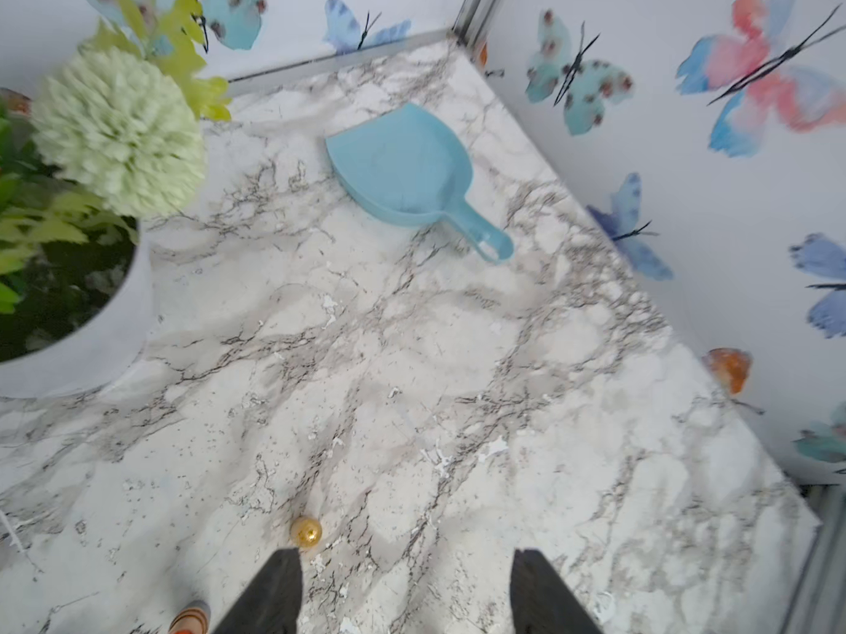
**Is the white plant pot at pixel column 83, row 362 positioned to the left or right of the gripper in this frame?**
Should be left.

